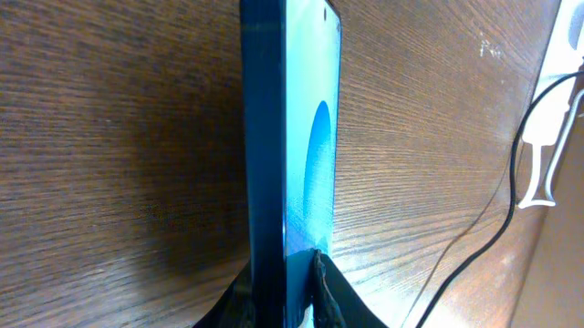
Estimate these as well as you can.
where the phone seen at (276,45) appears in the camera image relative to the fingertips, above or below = above
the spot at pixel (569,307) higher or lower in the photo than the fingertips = lower
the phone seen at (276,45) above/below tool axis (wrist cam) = 68 millimetres up
